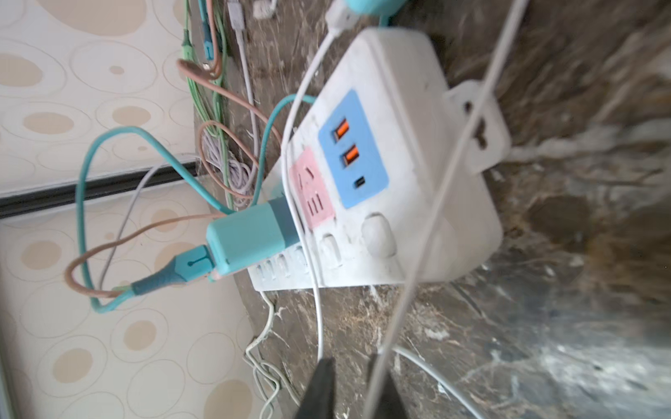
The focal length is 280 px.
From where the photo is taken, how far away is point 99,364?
1.962ft

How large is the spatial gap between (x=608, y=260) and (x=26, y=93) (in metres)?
0.651

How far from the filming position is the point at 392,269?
0.101m

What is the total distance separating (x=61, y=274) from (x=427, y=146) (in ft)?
2.701

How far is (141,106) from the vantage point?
529mm

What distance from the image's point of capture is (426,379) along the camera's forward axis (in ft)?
0.498

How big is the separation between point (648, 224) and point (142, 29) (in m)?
0.541

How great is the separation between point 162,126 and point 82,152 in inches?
5.96

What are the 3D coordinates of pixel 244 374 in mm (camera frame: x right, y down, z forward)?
(-220, 379, 691)

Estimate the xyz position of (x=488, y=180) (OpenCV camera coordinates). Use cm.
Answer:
(5.3, -0.9, 9.2)

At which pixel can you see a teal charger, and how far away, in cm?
(251,234), 14.7 cm

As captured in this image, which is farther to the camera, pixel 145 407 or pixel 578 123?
pixel 145 407

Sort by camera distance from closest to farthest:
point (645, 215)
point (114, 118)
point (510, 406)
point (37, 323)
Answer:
point (645, 215) → point (510, 406) → point (114, 118) → point (37, 323)

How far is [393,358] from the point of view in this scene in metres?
0.176

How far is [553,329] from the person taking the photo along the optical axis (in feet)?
0.284

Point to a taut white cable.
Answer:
(430, 225)

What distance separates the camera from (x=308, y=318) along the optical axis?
11.72 inches

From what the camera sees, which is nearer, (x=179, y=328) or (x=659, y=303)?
(x=659, y=303)

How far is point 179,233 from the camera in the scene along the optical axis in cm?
73.1
